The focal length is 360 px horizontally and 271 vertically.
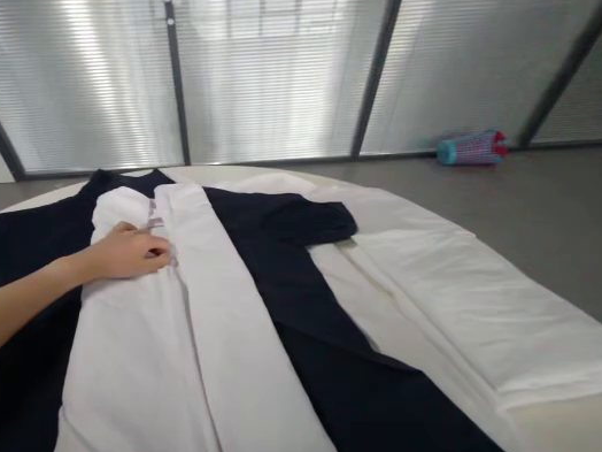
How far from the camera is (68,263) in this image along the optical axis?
0.350m

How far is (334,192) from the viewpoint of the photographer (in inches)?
25.64

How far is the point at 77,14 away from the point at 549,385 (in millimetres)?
4001

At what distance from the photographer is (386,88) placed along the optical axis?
2315 mm

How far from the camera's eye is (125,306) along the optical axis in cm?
36.1

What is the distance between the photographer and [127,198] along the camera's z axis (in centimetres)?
51.7

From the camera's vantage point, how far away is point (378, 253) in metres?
0.468

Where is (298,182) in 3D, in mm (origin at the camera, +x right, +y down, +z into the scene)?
(-6, -101, 659)

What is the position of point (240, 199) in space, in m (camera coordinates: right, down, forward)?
(-0.099, -0.059, 0.598)

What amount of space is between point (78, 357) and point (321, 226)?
37.0cm

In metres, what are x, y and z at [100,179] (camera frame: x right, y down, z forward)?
(-0.367, -0.113, 0.604)

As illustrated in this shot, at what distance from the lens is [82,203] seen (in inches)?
21.45

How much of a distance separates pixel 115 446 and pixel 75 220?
409mm

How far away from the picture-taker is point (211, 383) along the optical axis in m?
0.308

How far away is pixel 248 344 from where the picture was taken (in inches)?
13.70
